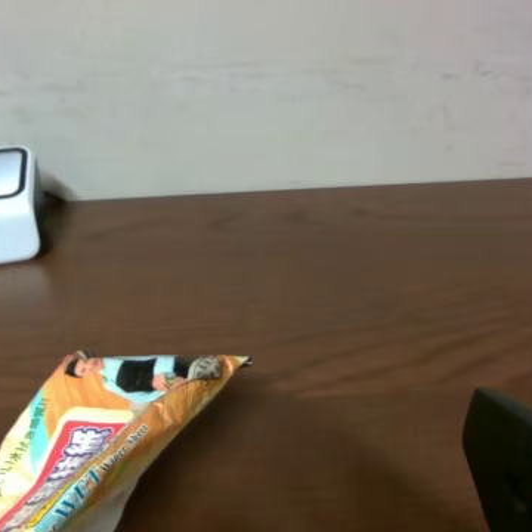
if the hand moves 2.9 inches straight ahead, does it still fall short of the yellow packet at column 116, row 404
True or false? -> true
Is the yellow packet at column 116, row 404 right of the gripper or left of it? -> left
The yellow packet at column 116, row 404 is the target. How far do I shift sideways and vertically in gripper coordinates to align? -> left 2.1 inches / down 4.0 inches
